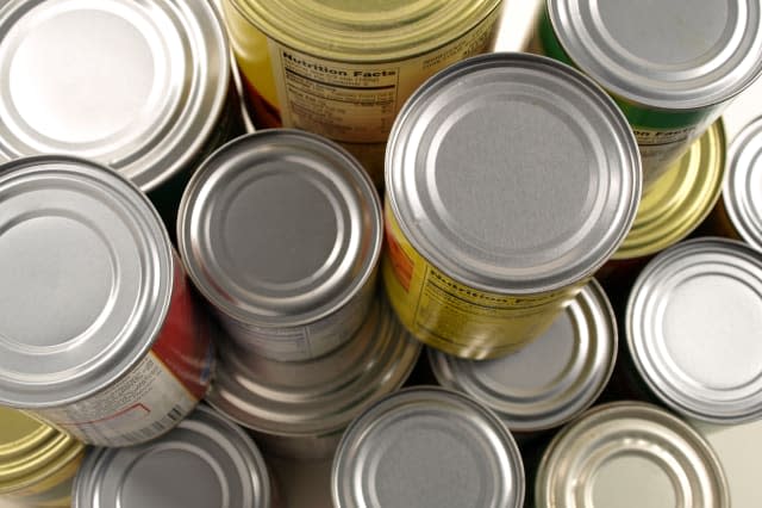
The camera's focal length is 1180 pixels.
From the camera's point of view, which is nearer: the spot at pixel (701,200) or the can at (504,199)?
the can at (504,199)

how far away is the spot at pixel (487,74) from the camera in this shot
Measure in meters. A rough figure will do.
0.37 m

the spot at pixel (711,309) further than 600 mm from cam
no

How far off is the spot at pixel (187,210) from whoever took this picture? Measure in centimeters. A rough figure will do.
39 cm

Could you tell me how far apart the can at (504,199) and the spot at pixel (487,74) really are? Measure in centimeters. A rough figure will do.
4 cm

